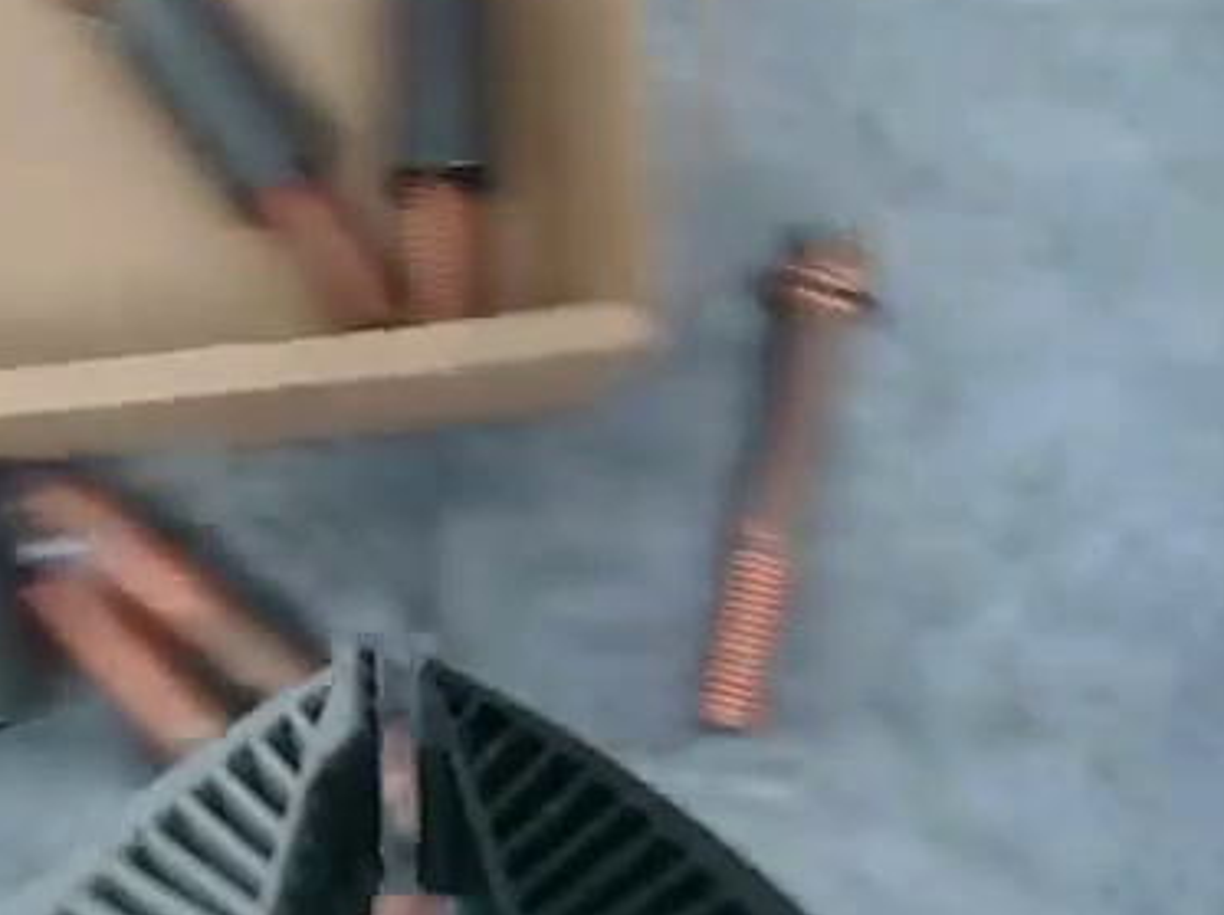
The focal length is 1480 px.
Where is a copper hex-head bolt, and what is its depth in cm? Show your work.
Position in the image: (815, 296)
Endpoints: (751, 730), (828, 241)
Size in pixels = sqrt((828 - 751)^2 + (730 - 241)^2) = 495 px
Real size ≈ 7.6 cm
Depth = focal length * real size / size in pixels = 1480 * 7.6 / 495 = 22.7 cm
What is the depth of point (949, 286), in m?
0.231
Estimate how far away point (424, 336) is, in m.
0.175
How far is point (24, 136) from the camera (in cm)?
21.2
